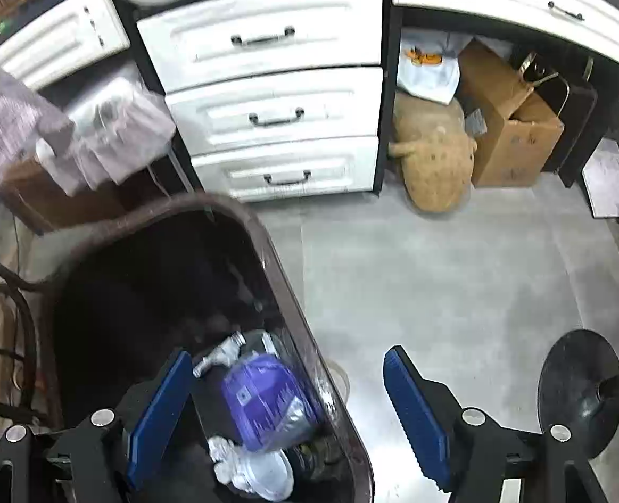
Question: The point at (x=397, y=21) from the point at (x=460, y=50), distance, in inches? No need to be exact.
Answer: approximately 18 in

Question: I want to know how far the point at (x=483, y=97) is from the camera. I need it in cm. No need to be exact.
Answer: approximately 75 cm

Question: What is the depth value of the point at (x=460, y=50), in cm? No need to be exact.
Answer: approximately 79 cm

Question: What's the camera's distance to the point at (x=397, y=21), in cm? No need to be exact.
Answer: approximately 48 cm

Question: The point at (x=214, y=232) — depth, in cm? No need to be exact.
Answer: approximately 28 cm

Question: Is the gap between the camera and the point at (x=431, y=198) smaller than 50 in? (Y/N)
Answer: Y

